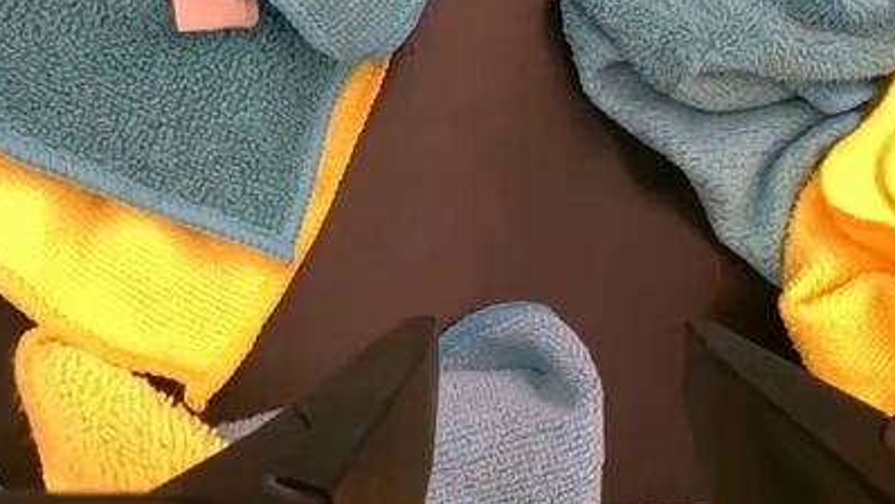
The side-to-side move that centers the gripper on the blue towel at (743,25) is 66 millimeters to the right.
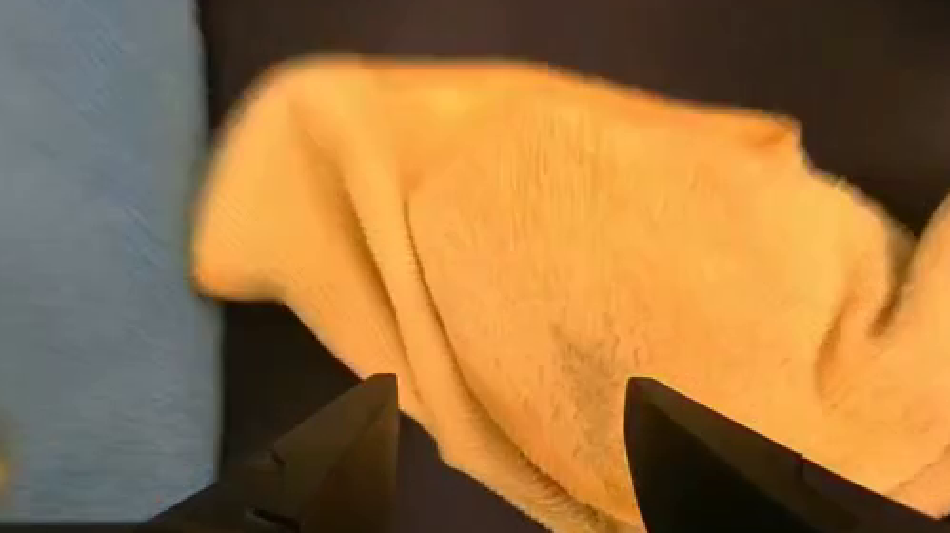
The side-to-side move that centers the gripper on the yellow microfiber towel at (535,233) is 5 millimeters to the right.
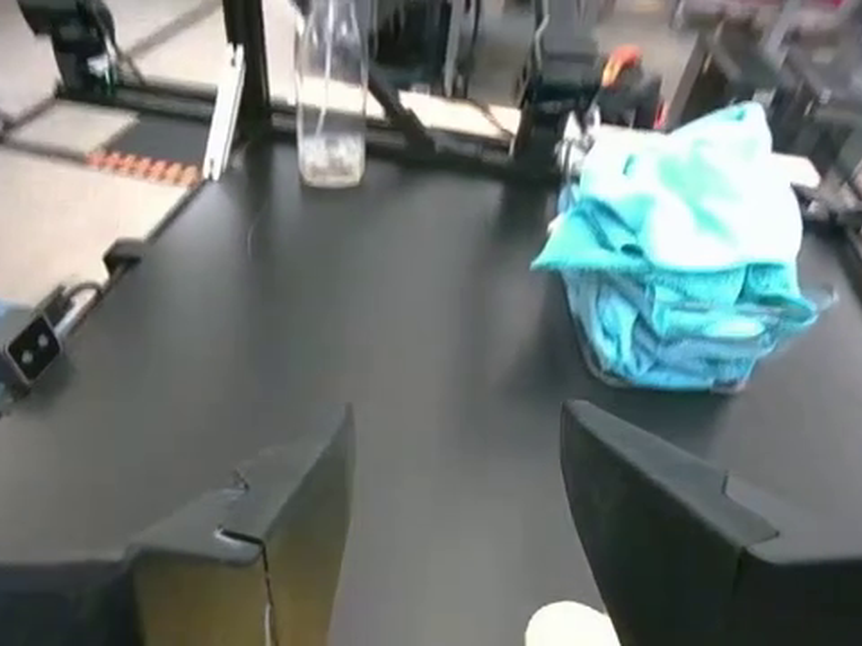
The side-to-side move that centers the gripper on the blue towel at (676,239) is 190 millimeters to the right.
